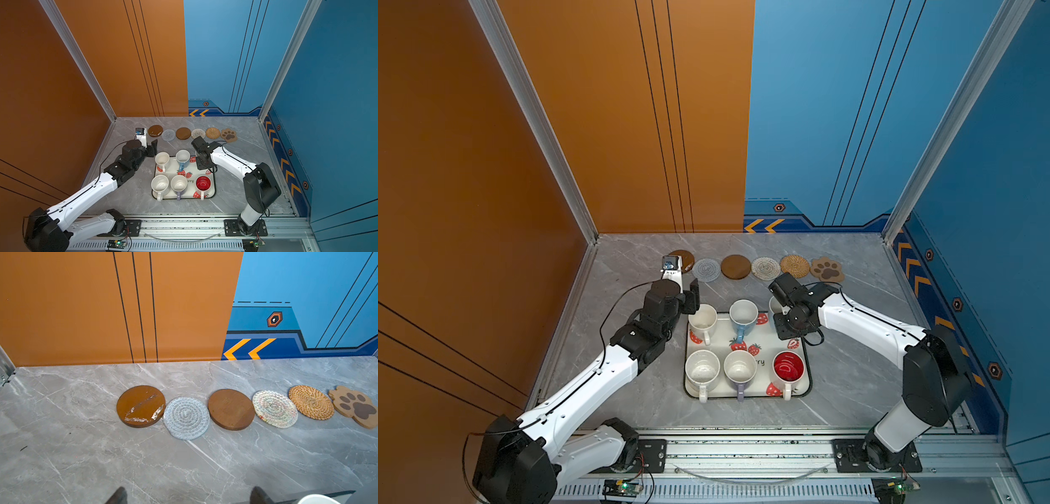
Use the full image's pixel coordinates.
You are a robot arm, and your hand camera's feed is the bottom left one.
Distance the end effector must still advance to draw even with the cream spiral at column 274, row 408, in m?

Roughly 0.316 m ahead of the tips.

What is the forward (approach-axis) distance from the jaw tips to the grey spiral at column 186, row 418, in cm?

Close to 28.0 cm.

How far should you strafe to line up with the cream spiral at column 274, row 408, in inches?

Roughly 8.2 in right for the cream spiral at column 274, row 408.

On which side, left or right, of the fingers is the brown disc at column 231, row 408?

Right, that's it.

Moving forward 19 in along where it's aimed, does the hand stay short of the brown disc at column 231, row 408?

nope

